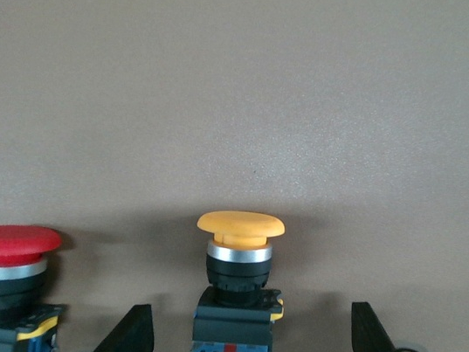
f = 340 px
If the yellow button at (236, 229) is towed to the left on screen, is it being pulled toward the red button at (19, 245)?
(A) no
(B) yes
B
Hit the red button at (19, 245) from its left side, as seen in the image: would it move toward the picture's middle?
(A) no
(B) yes
B
